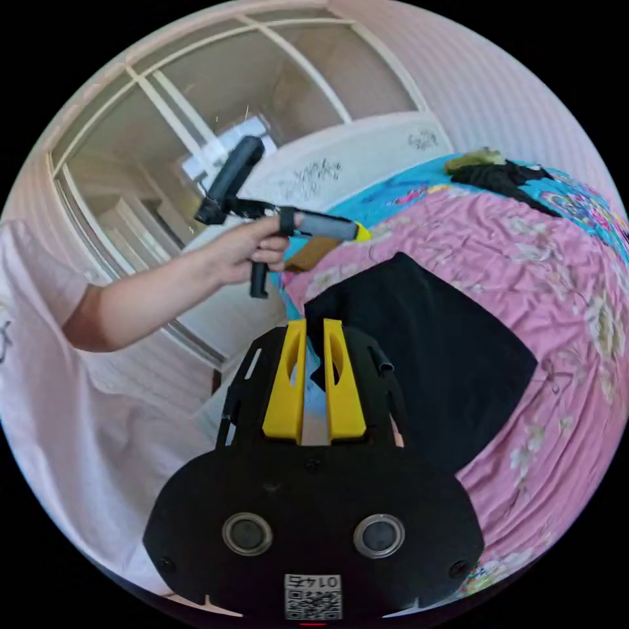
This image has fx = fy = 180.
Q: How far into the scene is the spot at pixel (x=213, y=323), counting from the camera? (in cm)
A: The camera is 139.6cm from the spot at pixel (x=213, y=323).
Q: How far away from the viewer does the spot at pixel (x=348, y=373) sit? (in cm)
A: Estimated at 7.9cm.
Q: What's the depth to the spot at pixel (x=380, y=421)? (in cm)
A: It's 5.9cm away.
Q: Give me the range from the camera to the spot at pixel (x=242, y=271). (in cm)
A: Depth: 24.0cm.
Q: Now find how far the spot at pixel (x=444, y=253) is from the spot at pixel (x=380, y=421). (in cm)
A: Roughly 48.0cm in a straight line.
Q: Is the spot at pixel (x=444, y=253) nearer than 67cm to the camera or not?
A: yes
